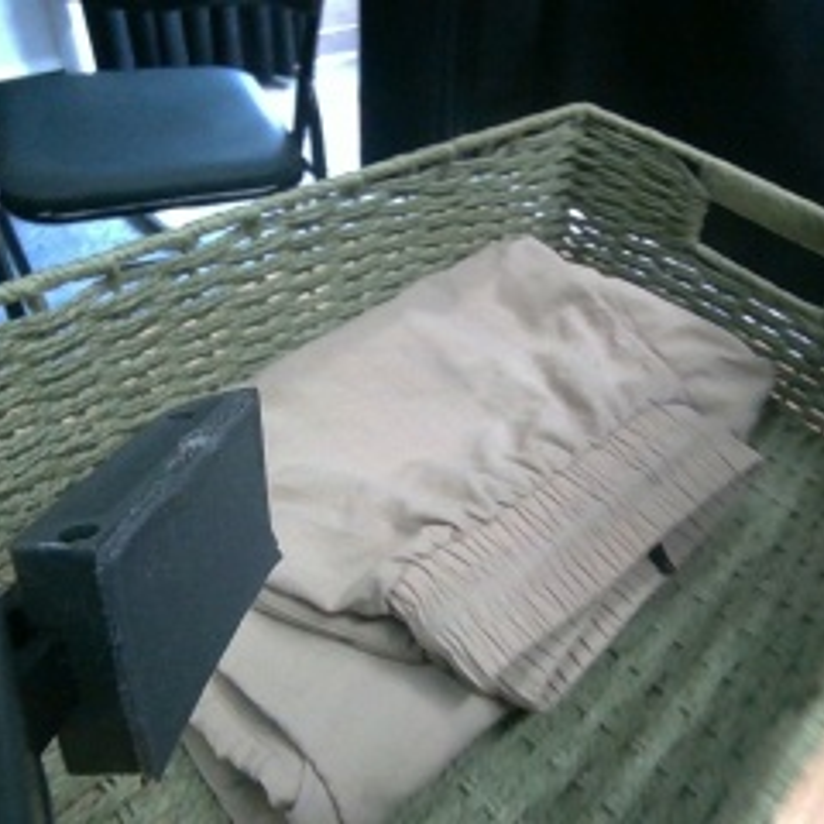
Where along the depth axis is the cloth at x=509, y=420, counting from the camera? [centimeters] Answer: 34.2 centimeters
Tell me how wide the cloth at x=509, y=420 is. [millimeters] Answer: 179 millimeters
